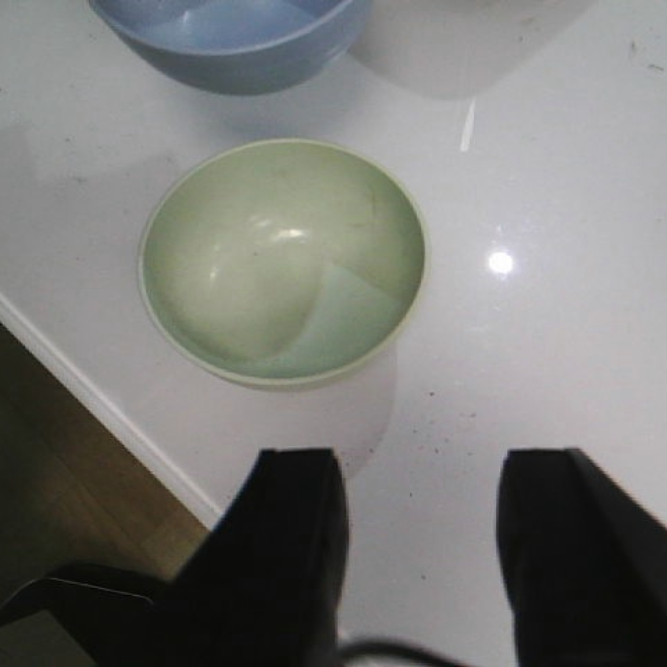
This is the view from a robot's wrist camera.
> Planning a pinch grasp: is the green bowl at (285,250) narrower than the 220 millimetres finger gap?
yes
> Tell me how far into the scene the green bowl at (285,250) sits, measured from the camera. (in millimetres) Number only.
372
